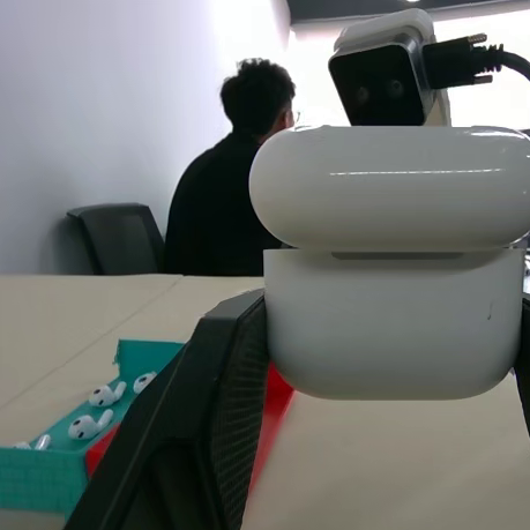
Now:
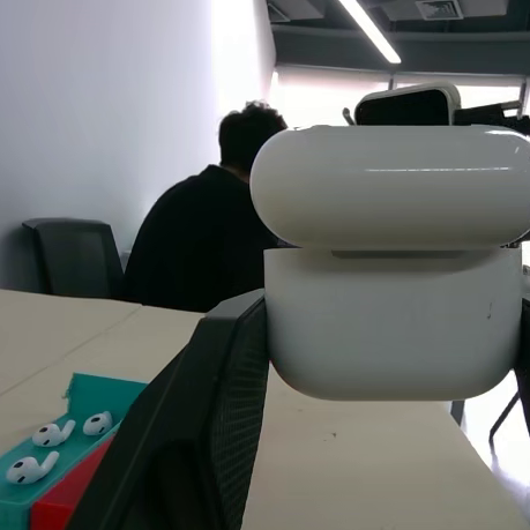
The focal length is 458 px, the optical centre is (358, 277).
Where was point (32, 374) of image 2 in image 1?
[88, 346]
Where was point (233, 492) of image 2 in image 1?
on the gripper
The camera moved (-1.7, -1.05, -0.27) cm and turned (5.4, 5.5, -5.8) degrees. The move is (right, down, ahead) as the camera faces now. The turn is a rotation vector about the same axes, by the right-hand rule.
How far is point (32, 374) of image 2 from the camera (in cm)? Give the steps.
Same point in image 1: (88, 346)
Lens distortion: small
Without the rotation = (88, 346) rotated by (-5.4, -5.5, 5.8) degrees = (11, 364)
Disparity in x = 11 - 32 = -21 px
Pixels from centre = 11 - 358 = -347 px
Depth = (focal length * move right - pixels from centre * move ahead) / disparity = (458 * (-1.7) - (-347) * (-0.27)) / (-21) = (-778.6 - 93.69) / (-21) = -872.29 / (-21) = 41.5 cm
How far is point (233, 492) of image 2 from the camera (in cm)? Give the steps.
Same point in image 1: it moves with the camera, so can't triangulate
Depth ~ 6.9 cm
